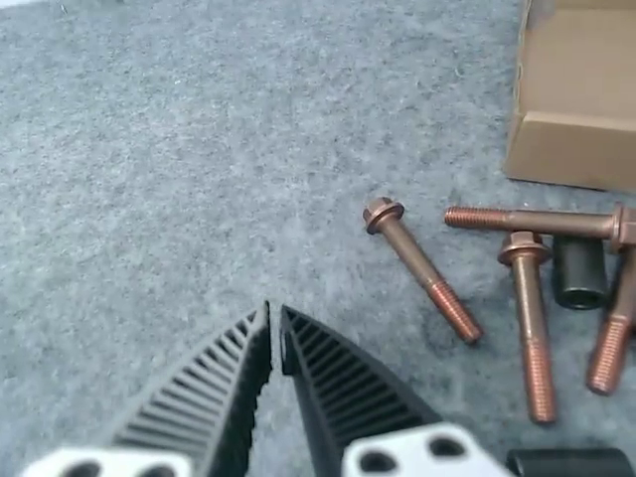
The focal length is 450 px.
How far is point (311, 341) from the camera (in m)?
0.112
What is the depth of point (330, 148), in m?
0.230
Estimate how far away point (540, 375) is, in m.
0.157
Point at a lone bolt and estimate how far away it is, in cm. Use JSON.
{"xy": [422, 267], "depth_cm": 18.0}
